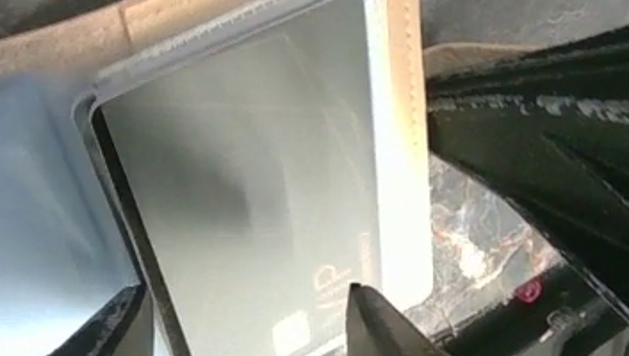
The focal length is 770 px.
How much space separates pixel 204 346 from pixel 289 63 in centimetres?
6.4

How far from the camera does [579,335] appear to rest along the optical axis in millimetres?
291

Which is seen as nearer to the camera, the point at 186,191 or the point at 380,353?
the point at 380,353

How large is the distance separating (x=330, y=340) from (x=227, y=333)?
0.106ft

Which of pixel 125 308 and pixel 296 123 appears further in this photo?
pixel 296 123

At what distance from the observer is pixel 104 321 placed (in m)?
0.120

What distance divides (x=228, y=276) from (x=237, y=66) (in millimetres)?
46

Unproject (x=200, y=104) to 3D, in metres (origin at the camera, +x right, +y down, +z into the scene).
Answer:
(-0.021, -0.013, 0.141)

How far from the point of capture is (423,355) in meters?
0.109

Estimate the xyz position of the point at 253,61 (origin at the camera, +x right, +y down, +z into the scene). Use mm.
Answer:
(-11, -21, 143)

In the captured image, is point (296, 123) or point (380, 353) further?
point (296, 123)

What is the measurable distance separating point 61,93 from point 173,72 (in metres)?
0.020

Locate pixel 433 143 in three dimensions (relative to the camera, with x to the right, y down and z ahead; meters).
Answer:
(0.027, -0.008, 0.178)

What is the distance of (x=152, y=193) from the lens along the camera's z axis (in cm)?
14.3

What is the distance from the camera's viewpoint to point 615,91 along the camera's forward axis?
0.453 feet

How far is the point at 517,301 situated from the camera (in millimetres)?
274

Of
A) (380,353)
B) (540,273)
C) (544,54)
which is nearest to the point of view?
(380,353)

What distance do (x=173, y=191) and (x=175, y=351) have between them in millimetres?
39

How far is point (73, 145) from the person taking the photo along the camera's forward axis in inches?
5.21

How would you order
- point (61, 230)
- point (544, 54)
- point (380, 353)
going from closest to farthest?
point (380, 353) → point (61, 230) → point (544, 54)

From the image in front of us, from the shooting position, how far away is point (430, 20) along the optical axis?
17.8cm

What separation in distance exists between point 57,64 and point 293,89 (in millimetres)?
46

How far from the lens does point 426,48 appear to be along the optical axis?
0.595 ft
